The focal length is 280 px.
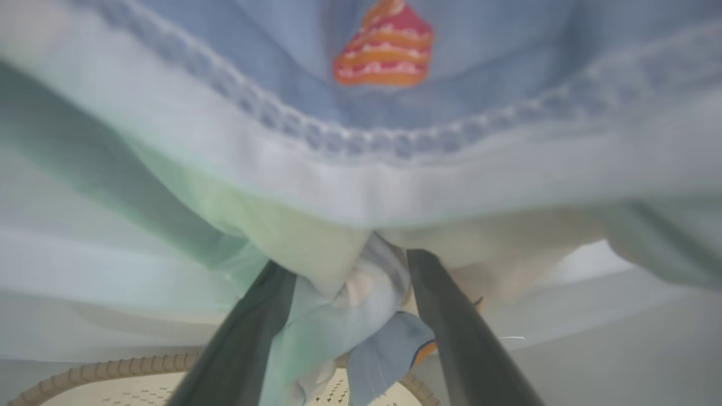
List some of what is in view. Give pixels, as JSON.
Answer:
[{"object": "clothes", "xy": [361, 158]}]

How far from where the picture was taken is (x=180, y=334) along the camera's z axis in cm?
17.2

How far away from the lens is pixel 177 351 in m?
0.182

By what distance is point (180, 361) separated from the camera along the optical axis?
177mm

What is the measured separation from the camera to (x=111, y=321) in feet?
0.483
